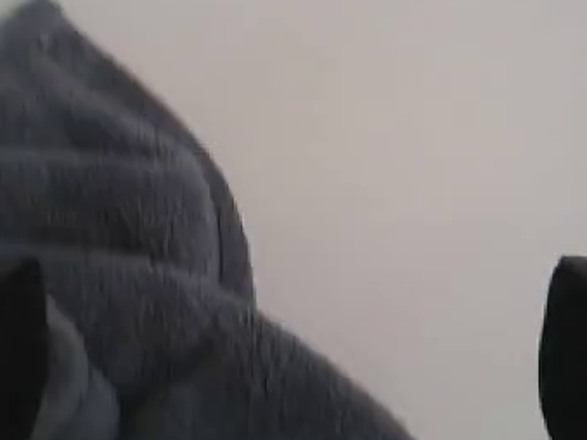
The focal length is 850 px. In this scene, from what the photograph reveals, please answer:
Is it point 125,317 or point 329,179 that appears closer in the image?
point 125,317

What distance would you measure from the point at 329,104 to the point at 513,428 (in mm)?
136

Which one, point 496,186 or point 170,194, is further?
point 496,186

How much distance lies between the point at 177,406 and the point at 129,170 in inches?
3.74

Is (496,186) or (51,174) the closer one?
(51,174)

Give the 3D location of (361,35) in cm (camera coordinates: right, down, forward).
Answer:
(2.9, -7.8, 35.6)

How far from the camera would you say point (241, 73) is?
34.4 cm

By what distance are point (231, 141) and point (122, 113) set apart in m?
0.043

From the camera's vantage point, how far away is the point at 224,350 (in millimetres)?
223

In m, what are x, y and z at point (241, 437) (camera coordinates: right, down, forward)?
(-0.012, 0.049, 0.204)

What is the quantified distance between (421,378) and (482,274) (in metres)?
0.045

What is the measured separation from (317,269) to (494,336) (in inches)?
2.57

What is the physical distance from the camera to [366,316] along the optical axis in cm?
30.5

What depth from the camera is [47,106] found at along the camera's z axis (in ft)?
1.060

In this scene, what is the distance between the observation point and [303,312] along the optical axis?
0.997 ft

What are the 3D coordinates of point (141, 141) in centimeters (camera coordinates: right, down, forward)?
(-5.6, -2.9, 31.0)

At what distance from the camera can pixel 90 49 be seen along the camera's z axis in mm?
342

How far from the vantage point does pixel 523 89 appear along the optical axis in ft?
1.148

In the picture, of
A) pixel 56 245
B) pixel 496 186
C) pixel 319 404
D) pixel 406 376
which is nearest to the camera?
pixel 319 404

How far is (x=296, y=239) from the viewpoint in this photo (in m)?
0.315

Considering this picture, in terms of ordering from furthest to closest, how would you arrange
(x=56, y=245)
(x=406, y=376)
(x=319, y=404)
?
(x=406, y=376) > (x=56, y=245) > (x=319, y=404)

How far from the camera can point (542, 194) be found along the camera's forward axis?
32.9cm

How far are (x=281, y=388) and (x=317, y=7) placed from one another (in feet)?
0.648
